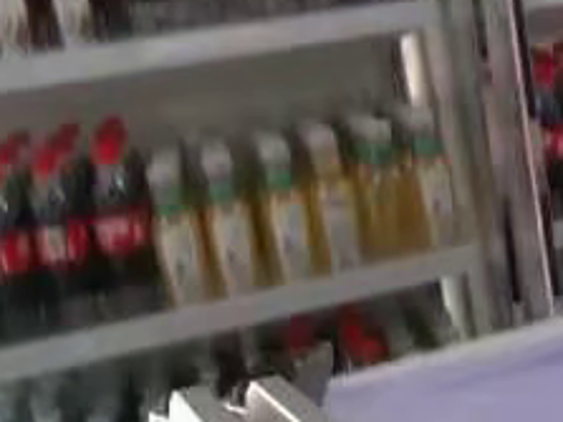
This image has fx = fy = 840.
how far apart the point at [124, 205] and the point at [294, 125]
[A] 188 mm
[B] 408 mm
B

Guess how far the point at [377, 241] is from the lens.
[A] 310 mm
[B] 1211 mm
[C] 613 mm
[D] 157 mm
B

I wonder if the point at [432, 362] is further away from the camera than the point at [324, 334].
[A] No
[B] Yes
A

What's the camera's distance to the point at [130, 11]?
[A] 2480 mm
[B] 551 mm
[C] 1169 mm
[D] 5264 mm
C

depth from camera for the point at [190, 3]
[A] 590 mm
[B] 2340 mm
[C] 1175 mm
C

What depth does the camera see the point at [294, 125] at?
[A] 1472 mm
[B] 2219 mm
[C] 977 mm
A

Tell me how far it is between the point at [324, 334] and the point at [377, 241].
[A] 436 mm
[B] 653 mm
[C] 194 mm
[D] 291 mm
C

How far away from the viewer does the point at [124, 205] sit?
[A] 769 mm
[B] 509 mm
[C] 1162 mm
C

